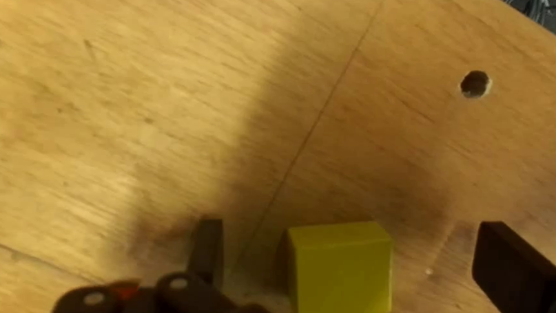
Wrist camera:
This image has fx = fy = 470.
As far as I can tell, the yellow block at (341, 279) is 14cm from the camera.
Point (155, 221) has a depth from the camera of 15cm.
A string stretched from the yellow block at (341, 279) to point (186, 146) would measure 6cm.
